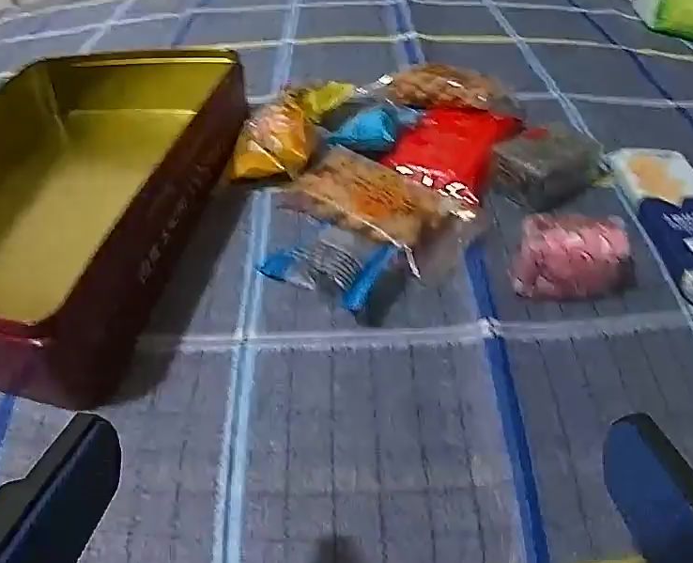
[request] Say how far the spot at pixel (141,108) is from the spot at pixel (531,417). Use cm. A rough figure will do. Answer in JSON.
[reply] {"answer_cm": 31}
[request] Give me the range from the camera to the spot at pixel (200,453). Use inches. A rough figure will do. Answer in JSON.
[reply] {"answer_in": 8}
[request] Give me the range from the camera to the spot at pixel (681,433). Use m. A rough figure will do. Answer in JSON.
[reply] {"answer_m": 0.20}
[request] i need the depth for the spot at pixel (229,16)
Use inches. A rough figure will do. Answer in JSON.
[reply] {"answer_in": 20}
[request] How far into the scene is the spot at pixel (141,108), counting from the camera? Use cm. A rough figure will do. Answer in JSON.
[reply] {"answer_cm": 37}
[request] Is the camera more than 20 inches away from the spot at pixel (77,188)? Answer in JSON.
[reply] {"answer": false}
